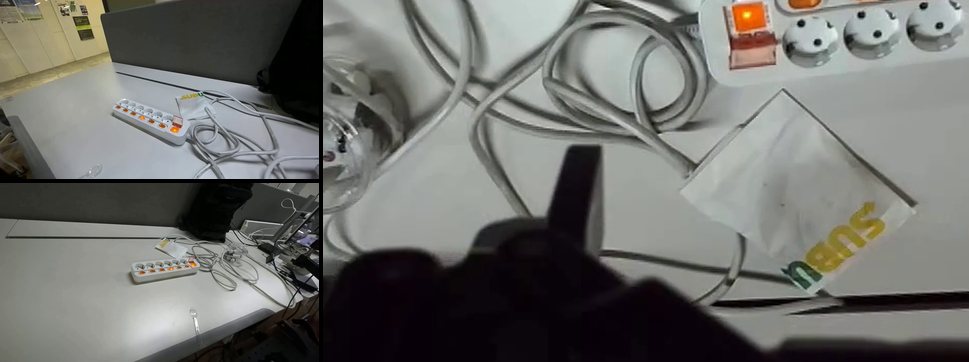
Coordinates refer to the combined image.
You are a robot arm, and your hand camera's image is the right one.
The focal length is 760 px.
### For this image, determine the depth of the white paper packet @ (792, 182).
24.7 in.

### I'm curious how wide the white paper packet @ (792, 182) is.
6.1 in.

